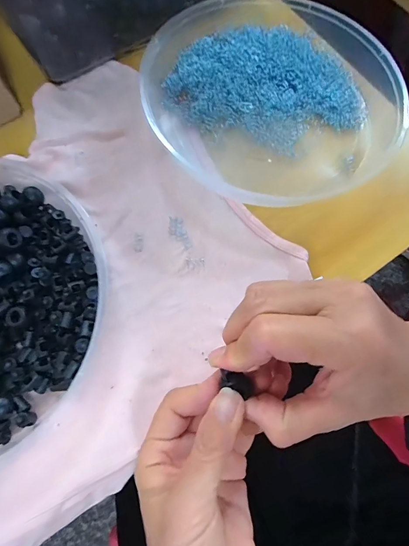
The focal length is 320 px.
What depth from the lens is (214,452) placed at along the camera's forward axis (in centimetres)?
16.7

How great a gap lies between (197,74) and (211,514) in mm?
344

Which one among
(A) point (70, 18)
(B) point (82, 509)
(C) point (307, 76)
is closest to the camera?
(B) point (82, 509)

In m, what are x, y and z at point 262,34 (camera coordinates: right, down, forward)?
(0.059, -0.240, 0.323)

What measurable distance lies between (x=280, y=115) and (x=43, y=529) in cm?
38.5

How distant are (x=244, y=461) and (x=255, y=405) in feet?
0.199

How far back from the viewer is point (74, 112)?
31.1cm

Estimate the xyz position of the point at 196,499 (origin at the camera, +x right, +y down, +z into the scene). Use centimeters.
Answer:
(-0.4, 11.2, 16.0)

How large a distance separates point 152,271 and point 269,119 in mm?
184

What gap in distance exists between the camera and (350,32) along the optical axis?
1.037ft

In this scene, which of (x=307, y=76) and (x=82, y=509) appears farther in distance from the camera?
(x=307, y=76)

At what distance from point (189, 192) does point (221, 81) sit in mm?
119

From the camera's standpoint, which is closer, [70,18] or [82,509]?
[82,509]

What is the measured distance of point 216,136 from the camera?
11.96 inches

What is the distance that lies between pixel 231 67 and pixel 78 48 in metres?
0.145

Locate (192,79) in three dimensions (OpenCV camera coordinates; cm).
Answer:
(-1.2, -18.5, 30.6)

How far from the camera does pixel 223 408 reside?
173 millimetres

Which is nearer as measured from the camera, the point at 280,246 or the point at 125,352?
the point at 125,352

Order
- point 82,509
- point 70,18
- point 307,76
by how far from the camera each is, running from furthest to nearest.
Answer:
point 307,76
point 70,18
point 82,509

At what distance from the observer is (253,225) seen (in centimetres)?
28.4

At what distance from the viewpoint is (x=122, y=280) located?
0.876ft

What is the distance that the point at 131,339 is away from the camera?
25.3 centimetres

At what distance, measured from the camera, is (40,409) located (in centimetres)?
24.1
